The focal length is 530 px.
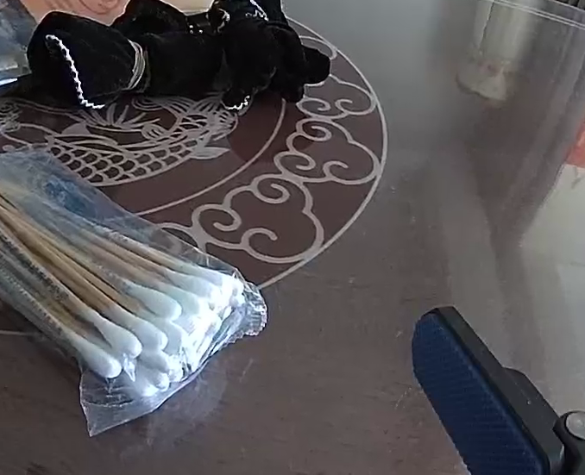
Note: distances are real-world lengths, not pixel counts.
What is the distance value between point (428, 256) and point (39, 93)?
0.703ft

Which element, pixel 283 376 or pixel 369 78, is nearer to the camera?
pixel 283 376

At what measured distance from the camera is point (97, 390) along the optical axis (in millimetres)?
137

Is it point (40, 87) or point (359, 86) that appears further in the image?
point (359, 86)

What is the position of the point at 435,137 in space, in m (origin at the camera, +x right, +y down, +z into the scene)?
(0.081, -0.053, 0.286)

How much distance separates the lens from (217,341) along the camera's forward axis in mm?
157

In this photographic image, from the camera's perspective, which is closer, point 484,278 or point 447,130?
point 484,278

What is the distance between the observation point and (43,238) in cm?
16.8

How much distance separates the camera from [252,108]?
10.89 inches

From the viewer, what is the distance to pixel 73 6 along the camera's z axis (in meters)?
0.27

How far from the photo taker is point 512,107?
12.99 inches

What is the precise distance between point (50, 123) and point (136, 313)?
0.14 m

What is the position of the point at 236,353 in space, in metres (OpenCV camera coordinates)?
(-0.018, 0.039, 0.176)

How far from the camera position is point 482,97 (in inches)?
13.10

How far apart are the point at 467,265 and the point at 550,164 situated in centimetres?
11.7

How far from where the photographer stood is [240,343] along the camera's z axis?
0.18 metres

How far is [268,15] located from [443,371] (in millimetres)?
240

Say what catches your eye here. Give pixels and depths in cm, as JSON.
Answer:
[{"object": "black velvet scrunchie", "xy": [177, 64], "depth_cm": 24.8}]
